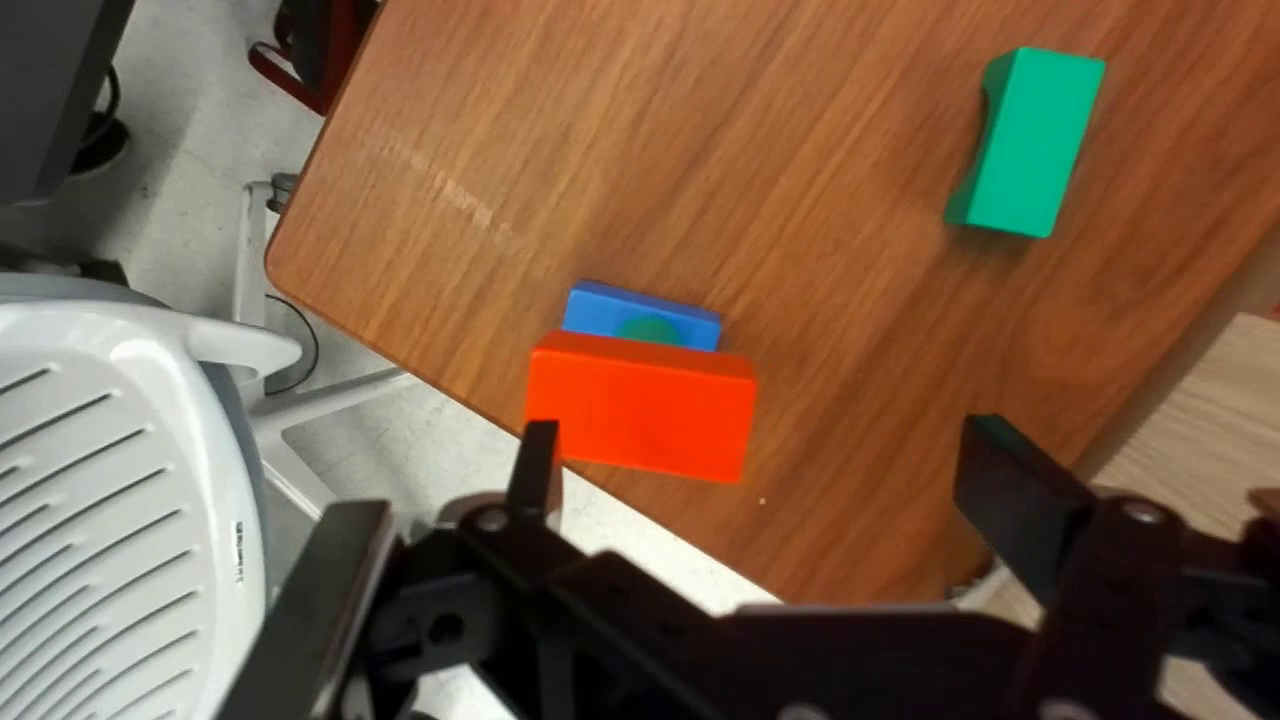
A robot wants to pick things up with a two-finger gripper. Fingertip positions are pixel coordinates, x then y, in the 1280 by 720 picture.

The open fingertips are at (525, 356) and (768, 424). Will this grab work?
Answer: Yes

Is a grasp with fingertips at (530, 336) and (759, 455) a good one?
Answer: Yes

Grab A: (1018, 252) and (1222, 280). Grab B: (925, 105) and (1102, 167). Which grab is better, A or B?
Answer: B

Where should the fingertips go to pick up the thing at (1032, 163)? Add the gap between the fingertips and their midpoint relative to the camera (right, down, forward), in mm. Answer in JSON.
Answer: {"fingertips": [[938, 135], [1081, 163]], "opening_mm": 52, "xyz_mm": [135, -78, 268]}

